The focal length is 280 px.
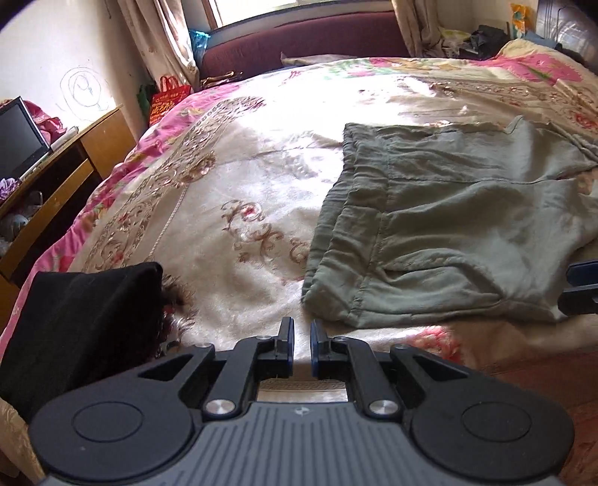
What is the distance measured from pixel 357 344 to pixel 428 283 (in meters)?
0.13

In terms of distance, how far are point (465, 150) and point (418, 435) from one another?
0.40 m

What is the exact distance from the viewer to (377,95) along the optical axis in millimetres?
560

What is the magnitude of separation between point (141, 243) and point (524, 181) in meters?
0.51

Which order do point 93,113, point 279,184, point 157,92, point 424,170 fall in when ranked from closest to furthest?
point 424,170 → point 279,184 → point 93,113 → point 157,92

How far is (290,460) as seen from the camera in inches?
1.68

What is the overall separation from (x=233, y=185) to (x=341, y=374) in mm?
326

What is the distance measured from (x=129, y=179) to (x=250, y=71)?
1.68m

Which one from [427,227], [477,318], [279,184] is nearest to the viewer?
[477,318]

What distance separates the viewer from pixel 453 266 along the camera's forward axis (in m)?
0.20

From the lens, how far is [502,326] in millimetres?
156

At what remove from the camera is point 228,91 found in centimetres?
96.4

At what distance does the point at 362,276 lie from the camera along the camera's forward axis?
22.6 centimetres

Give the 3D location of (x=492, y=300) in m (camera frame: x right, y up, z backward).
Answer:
(0.139, -0.030, -0.166)

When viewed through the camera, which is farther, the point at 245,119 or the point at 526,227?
the point at 245,119

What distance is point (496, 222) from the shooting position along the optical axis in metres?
0.23

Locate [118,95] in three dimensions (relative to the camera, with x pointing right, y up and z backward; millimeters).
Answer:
(-1412, 1256, -1527)

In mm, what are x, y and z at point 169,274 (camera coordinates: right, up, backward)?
(-148, -18, -289)

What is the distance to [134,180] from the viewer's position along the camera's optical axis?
1.693ft

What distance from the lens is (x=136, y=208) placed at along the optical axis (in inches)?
16.39

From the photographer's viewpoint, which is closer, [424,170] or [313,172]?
[424,170]

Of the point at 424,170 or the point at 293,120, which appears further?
the point at 293,120

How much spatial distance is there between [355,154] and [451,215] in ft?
0.46
